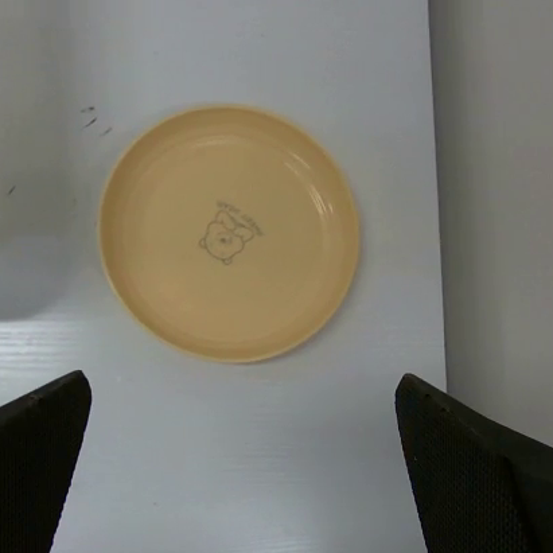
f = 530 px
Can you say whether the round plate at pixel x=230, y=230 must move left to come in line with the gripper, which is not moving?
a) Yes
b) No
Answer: b
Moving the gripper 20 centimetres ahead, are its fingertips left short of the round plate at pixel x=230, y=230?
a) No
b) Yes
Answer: b
